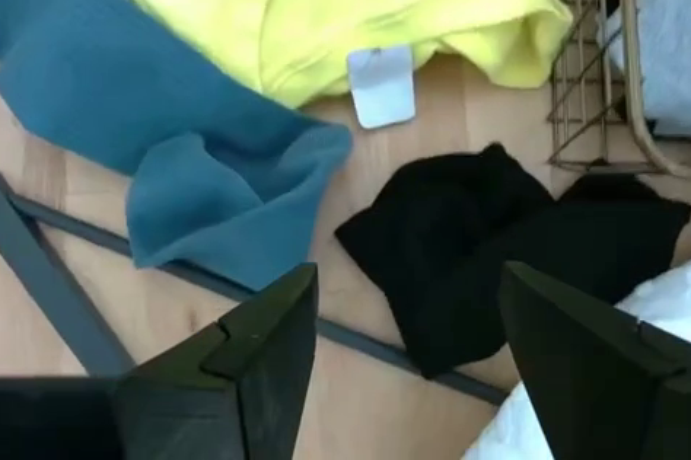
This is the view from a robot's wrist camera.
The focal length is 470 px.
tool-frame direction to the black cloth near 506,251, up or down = down
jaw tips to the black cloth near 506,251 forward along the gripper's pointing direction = 10.0 centimetres
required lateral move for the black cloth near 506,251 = right
